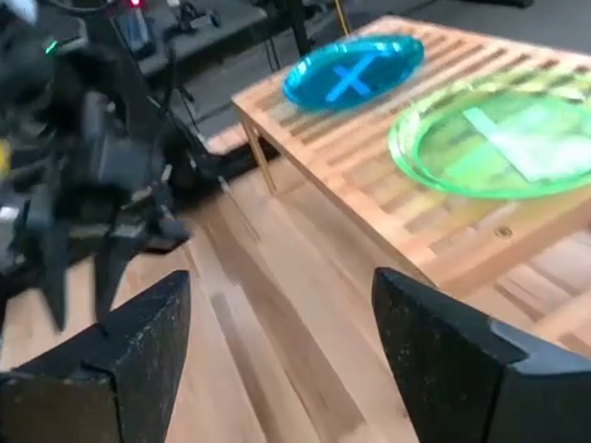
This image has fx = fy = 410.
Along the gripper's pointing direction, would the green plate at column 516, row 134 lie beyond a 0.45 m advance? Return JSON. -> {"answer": false}
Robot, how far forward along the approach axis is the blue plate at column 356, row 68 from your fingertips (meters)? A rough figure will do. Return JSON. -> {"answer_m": 0.42}
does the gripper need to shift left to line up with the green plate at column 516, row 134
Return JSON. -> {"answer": false}
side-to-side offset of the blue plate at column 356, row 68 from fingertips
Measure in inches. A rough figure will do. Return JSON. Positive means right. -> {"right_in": 5}
